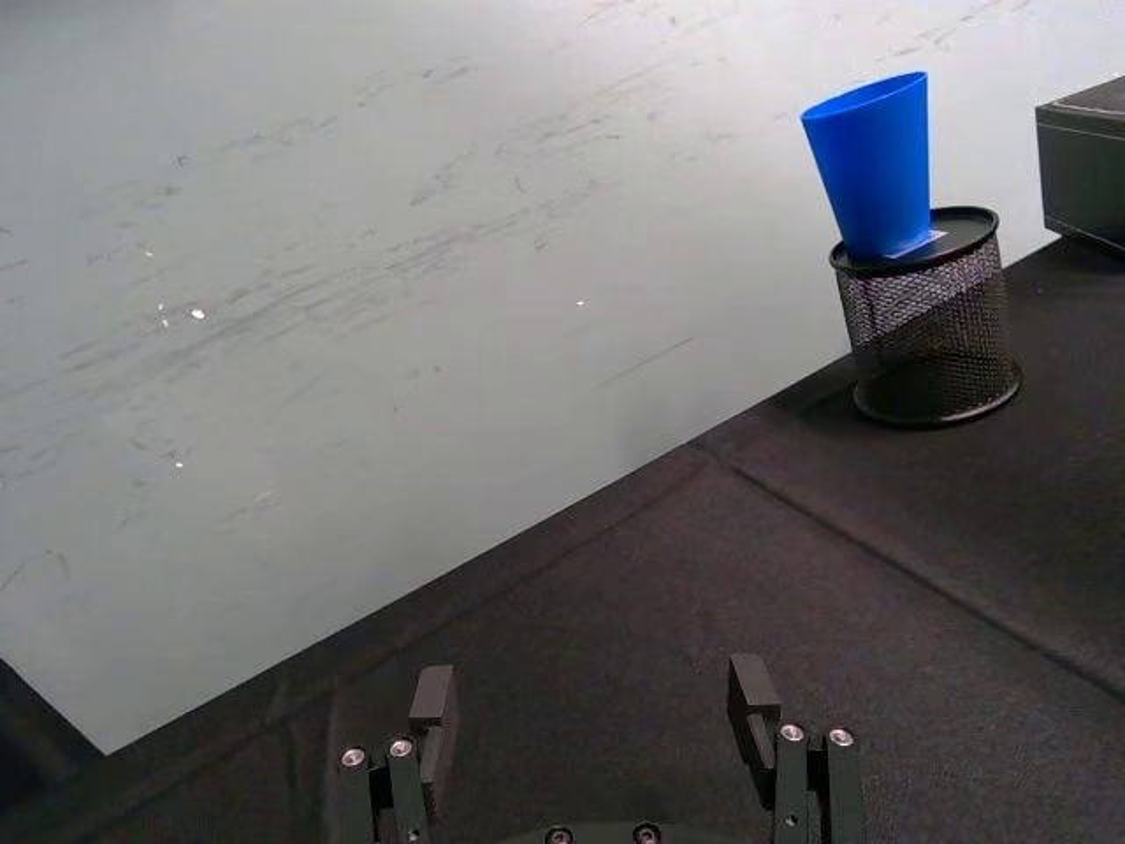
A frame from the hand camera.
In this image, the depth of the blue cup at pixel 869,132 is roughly 13.3 in.
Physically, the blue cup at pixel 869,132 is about 3.7 in in length.
